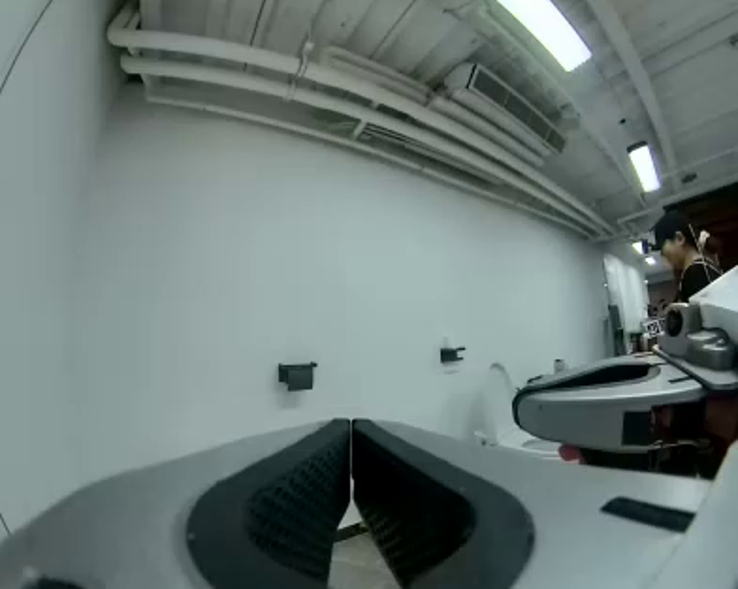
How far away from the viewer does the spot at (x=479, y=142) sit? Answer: About 1.817 metres.
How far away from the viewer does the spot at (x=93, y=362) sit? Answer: About 0.913 metres.
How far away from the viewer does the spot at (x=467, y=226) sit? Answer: About 2.360 metres.
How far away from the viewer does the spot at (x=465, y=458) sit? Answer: About 0.078 metres.
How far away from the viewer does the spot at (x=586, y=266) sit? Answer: About 3.932 metres.
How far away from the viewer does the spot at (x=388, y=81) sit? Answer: About 1.445 metres.
